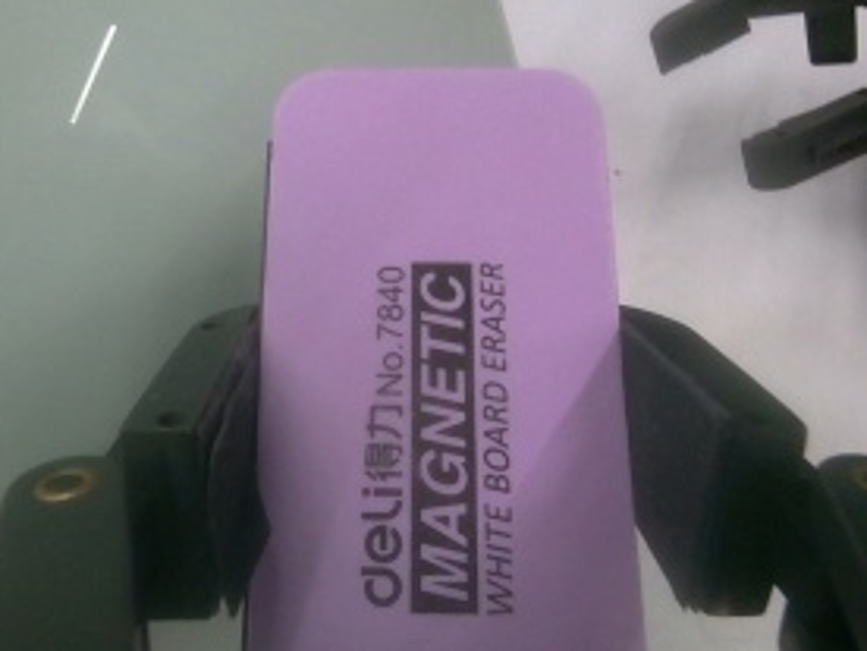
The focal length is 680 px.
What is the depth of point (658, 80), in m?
0.383
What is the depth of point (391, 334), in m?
0.083
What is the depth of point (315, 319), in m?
0.084
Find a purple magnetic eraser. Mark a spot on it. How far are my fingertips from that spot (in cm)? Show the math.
Where the fingertips would meet: pixel (425, 360), depth ≈ 11.4 cm
Purple magnetic eraser: pixel (447, 577), depth ≈ 7.7 cm
Forward = object depth - fingertip depth = 7.7 - 11.4 = -3.7 cm
Right of the fingertips ≈ -0.1 cm
Down from the fingertips ≈ 2.2 cm
Straight-line distance = √(forward² + right² + down²) = √((-3.7)² + (-0.1)² + 2.2²) = 4.3 cm
